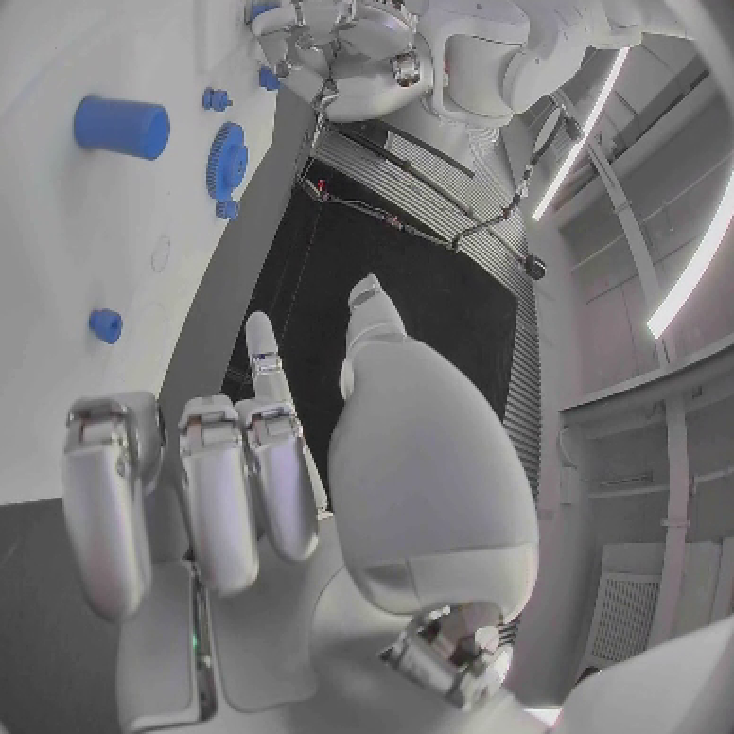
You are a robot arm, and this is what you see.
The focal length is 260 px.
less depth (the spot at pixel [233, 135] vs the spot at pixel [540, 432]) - The spot at pixel [233, 135].
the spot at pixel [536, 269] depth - 3.3 feet.
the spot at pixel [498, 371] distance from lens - 4.2 feet.
